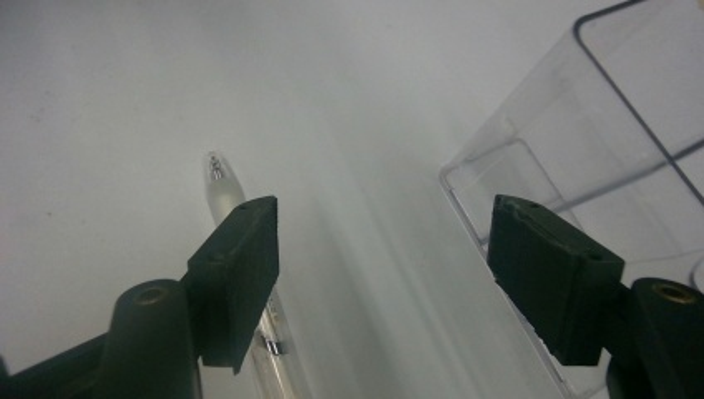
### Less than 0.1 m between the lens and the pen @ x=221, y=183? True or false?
false

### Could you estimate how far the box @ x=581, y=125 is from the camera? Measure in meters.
0.100 m

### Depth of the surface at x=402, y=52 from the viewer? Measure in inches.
8.4 in

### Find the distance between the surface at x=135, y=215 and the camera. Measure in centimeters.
16.6 cm

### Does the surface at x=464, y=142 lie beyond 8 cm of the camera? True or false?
true

